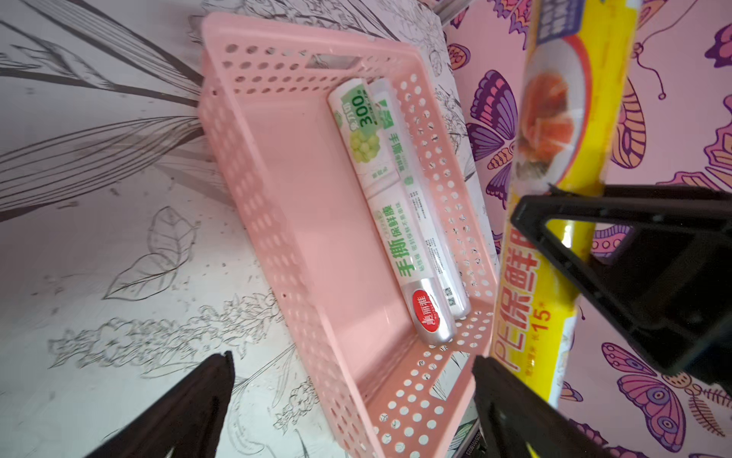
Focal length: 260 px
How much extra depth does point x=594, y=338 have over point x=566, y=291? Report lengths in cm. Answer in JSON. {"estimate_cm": 34.6}
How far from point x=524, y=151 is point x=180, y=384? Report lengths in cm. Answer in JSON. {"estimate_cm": 17.1}
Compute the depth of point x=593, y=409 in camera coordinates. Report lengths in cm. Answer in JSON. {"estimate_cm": 49.8}
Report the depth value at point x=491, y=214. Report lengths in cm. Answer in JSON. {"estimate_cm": 59.1}
